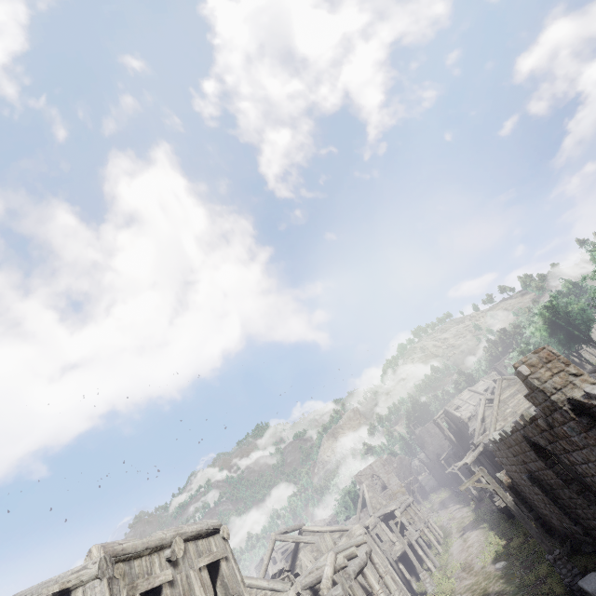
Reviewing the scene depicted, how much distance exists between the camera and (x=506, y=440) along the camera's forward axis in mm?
14719

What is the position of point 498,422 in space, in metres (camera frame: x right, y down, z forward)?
(16.68, 10.33, 24.77)

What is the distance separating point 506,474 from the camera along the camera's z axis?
18156 mm

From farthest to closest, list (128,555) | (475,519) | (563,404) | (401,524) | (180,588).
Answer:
(401,524)
(475,519)
(563,404)
(180,588)
(128,555)

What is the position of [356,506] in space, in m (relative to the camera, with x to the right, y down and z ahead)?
(10.71, 38.28, 54.81)

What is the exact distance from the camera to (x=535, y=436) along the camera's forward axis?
460 inches

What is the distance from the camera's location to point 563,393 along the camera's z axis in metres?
8.69

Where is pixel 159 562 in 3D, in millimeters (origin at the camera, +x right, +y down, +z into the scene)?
(-3310, 6342, 7133)

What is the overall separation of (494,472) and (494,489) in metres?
23.3

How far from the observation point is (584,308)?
3338cm

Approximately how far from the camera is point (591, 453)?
8609mm

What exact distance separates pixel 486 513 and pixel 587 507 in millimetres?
25291

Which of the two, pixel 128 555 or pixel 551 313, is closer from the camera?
pixel 128 555

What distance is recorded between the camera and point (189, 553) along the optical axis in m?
8.01

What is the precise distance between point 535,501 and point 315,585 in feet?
42.6

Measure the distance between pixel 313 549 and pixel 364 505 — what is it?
34134 mm

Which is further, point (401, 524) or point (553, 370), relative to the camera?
point (401, 524)

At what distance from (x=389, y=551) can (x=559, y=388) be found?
91.4 ft

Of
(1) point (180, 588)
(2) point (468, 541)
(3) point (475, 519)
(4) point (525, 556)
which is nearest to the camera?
(1) point (180, 588)

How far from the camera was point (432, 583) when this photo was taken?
21984 millimetres

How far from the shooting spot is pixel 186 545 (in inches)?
320

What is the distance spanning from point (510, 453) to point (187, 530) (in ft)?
51.4

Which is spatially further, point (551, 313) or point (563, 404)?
point (551, 313)
